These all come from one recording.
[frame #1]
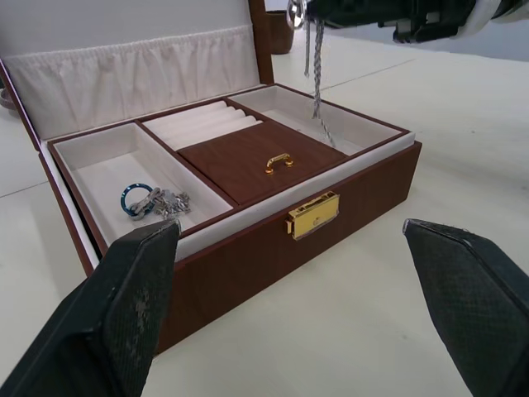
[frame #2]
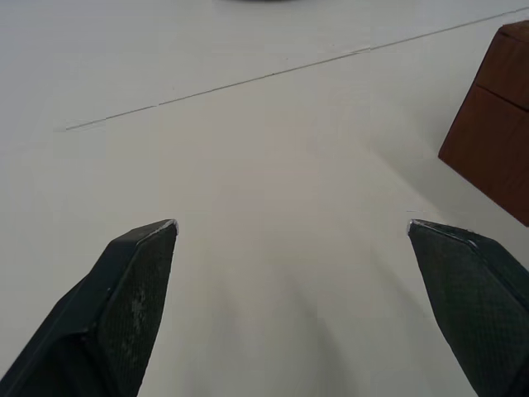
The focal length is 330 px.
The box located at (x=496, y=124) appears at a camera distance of 17 cm.
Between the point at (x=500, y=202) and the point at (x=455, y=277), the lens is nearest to the point at (x=455, y=277).
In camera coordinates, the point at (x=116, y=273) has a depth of 6 cm.
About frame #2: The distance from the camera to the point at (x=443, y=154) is 21 cm.
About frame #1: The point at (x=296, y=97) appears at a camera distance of 32 cm.
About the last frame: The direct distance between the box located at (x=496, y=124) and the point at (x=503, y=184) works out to 3 cm.
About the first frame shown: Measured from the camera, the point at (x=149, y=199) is 20 cm away.
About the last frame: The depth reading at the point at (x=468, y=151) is 19 cm.
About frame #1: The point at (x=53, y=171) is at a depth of 20 cm.
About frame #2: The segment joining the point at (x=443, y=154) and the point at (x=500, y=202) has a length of 4 cm.
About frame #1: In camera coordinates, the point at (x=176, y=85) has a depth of 30 cm.
